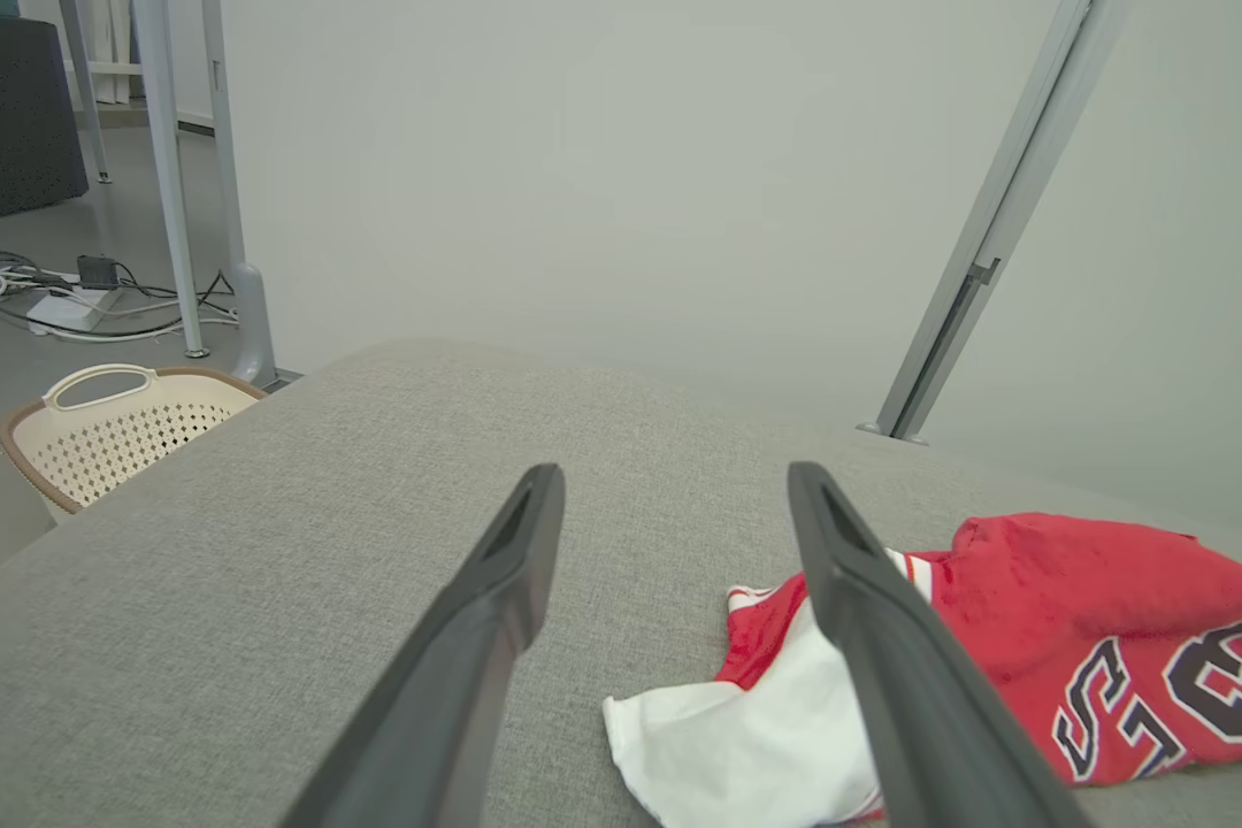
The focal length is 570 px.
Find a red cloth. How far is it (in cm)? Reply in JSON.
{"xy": [1166, 662], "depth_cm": 23.8}
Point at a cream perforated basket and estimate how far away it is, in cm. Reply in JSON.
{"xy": [77, 446], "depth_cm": 64.3}
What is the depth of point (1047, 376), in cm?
76.0
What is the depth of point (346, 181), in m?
0.742
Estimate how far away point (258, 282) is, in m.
0.825
